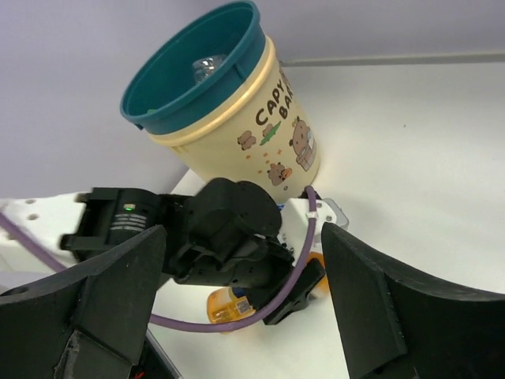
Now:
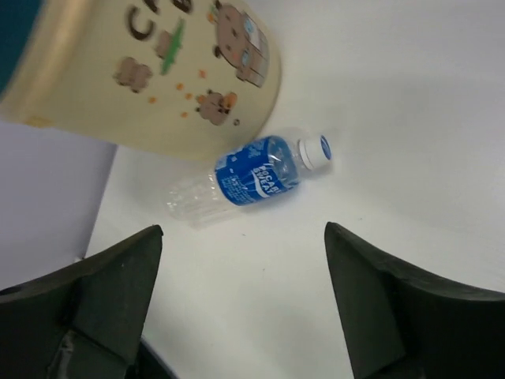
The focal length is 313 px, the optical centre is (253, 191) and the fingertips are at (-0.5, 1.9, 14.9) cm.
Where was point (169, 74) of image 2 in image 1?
[263, 146]
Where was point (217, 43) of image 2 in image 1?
[292, 138]
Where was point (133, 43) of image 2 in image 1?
[255, 125]
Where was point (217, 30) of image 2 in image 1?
[294, 131]
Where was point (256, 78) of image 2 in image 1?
[305, 165]
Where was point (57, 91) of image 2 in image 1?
[207, 136]
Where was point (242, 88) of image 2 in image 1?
[296, 168]
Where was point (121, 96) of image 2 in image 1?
[234, 149]
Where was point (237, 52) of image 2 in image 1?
[300, 147]
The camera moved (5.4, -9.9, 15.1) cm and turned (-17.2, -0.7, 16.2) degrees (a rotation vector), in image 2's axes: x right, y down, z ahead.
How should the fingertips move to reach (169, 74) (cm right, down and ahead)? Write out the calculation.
In image 1: (263, 146)
Lens distortion: small
Without the rotation = (263, 146) rotated by (17.2, 0.7, -16.2) degrees = (240, 42)
Parallax in x = 240 - 169 = 71 px
Pixels from centre = 240 - 253 = -13 px
Depth = (focal length * move right - pixels from centre * move ahead) / parallax = (313 * 5.4 - (-13) * 15.1) / 71 = (1690.2 - (-196.3)) / 71 = 1886.5 / 71 = 26.6 cm
Right of the camera ~ -7.3 cm
Down from the camera ~ -10.0 cm
Offset = (right, down, depth) - fingertips = (-7.3, -10.0, 26.6) - (-0.5, 1.9, 14.9) = (-6.8, -11.9, 11.7) cm
Is that point where the fingertips would close? no
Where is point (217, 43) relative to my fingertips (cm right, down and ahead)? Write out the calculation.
In image 1: (292, 138)
Lens distortion: small
Without the rotation = (292, 138) rotated by (17.2, 0.7, -16.2) degrees = (268, 23)
Parallax in x = 268 - 217 = 51 px
Pixels from centre = 268 - 253 = 15 px
Depth = (focal length * move right - pixels from centre * move ahead) / parallax = (313 * 5.4 - 15 * 15.1) / 51 = (1690.2 - 226.5) / 51 = 1463.7 / 51 = 28.7 cm
Right of the camera ~ -3.4 cm
Down from the camera ~ -13.7 cm
Offset = (right, down, depth) - fingertips = (-3.4, -13.7, 28.7) - (-0.5, 1.9, 14.9) = (-2.9, -15.6, 13.8) cm
Is that point where the fingertips would close? no
